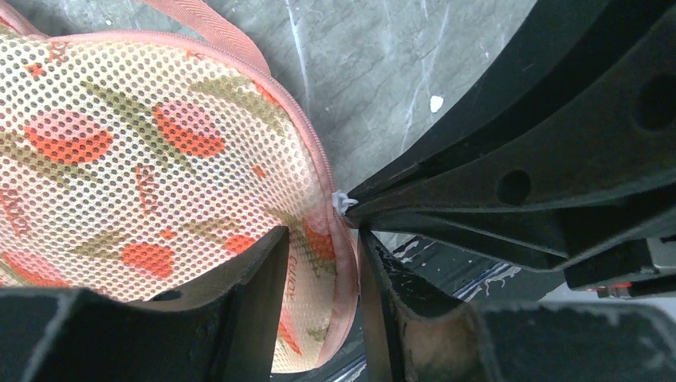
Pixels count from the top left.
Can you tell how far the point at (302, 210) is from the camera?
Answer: 5.5 inches
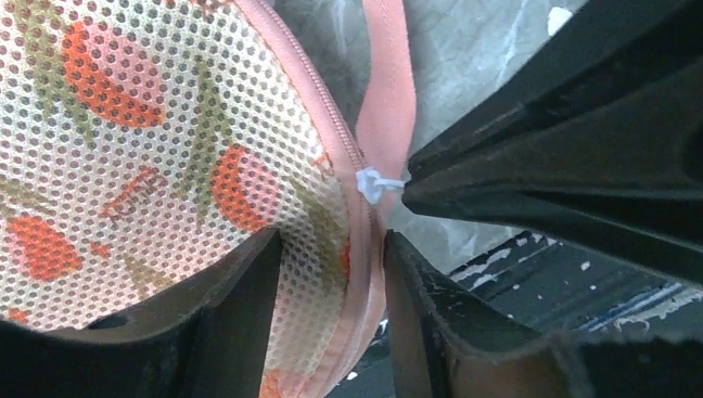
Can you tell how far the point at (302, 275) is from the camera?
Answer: 5.6 inches
